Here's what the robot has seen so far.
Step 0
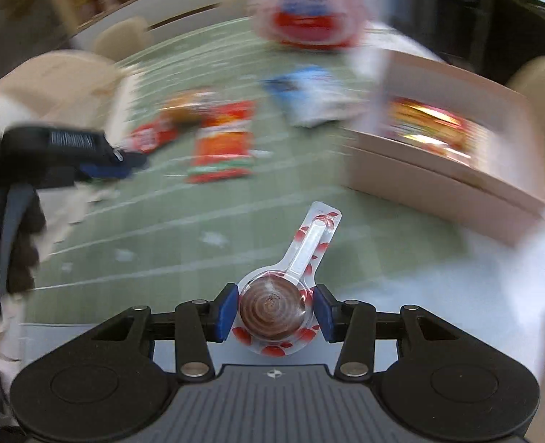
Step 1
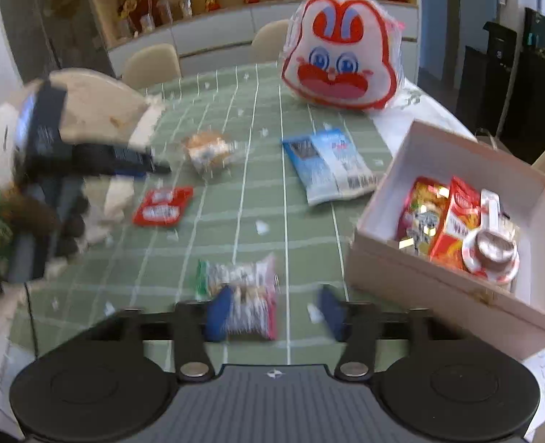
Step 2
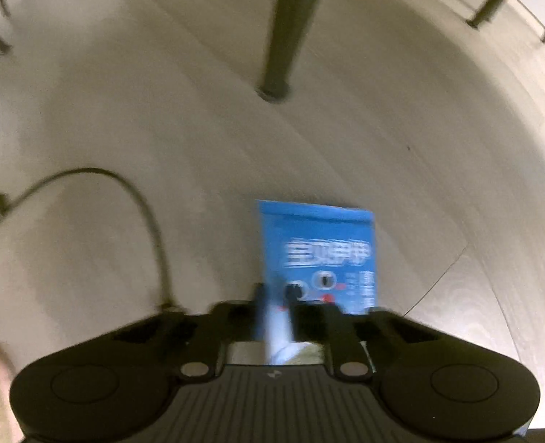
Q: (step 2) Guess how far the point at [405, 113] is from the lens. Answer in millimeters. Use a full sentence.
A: The camera's distance to the point at [405, 113] comes out to 275 millimeters.
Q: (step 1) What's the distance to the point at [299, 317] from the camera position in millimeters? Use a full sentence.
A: From where the picture was taken, the point at [299, 317] is about 206 millimeters away.
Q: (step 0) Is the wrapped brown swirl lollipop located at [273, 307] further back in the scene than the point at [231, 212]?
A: no
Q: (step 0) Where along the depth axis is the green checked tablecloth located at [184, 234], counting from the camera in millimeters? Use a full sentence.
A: The range from the camera to the green checked tablecloth located at [184, 234] is 247 millimeters.
